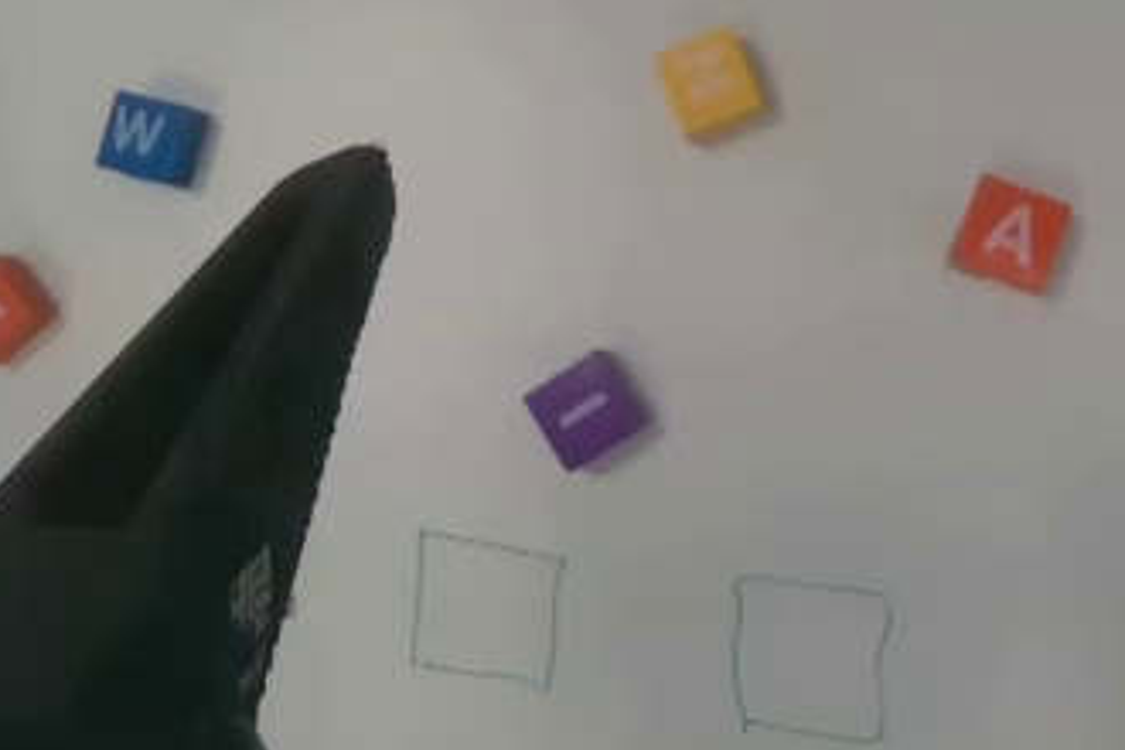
**0.04 m of clearance, enough for the yellow block at x=714, y=93?
A) No
B) Yes**
B

**Depth reading at the yellow block at x=714, y=93?
A) 0.365 m
B) 0.144 m
C) 0.229 m**
A

